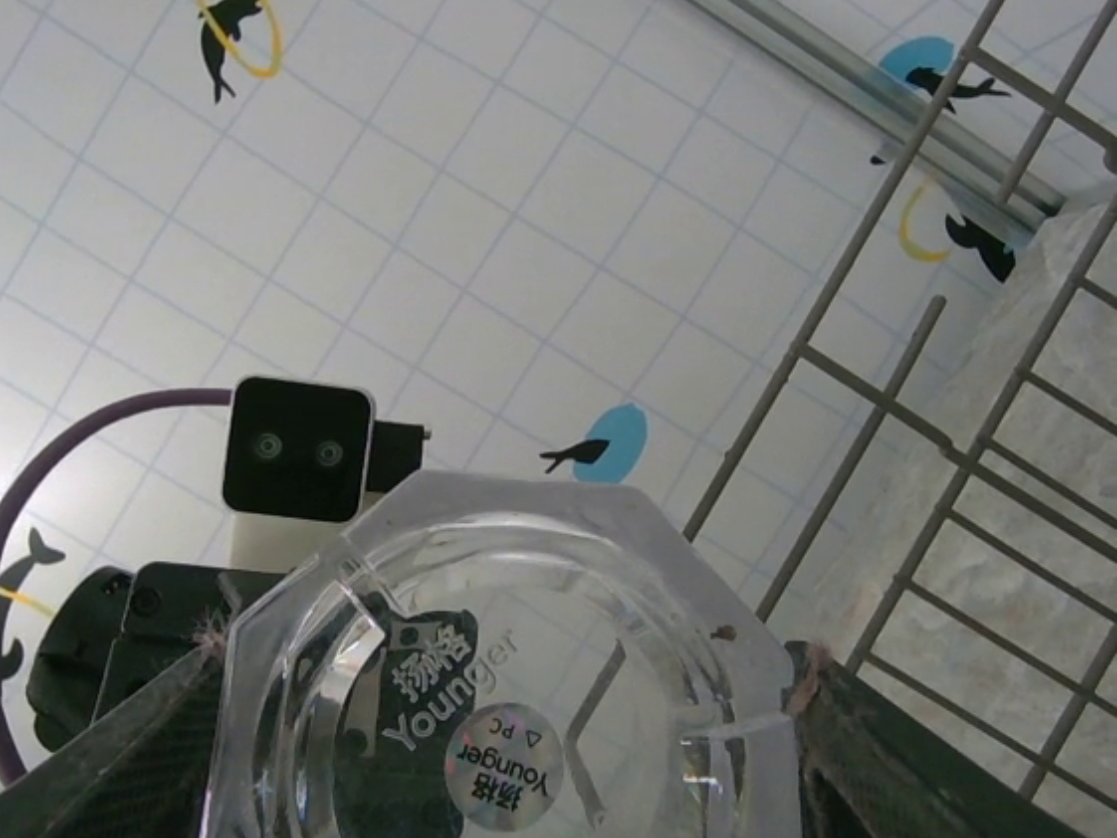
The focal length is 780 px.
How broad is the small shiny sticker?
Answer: 1.3cm.
